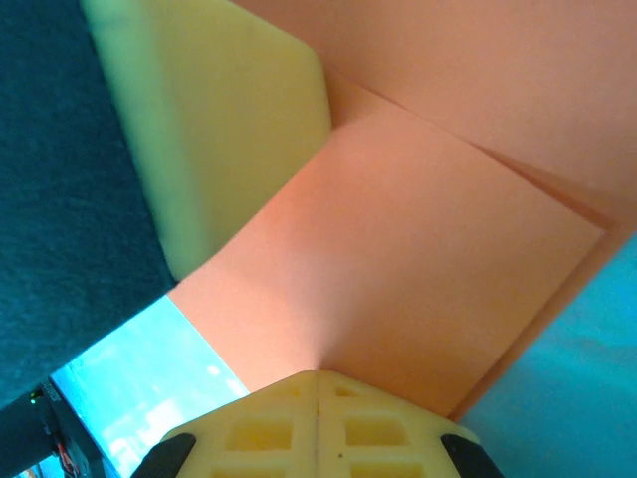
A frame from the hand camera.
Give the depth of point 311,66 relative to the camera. 6.4 cm
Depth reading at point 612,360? 5.3 cm
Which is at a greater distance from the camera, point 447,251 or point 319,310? point 319,310
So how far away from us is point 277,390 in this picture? 7.9 cm
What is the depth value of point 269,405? 7.3 cm
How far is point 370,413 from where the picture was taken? 7.0 cm
